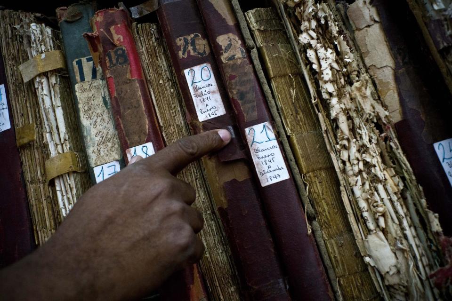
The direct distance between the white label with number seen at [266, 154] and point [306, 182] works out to 4.7 centimeters.
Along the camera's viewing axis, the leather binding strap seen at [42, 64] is 36.8 centimeters out.
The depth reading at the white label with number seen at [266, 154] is 32.2 centimeters.
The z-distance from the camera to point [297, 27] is 34.0 centimeters.
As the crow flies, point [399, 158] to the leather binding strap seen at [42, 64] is 38.1 centimeters.
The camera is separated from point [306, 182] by 32.2 centimeters.
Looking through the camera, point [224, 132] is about 32.6 centimeters away.
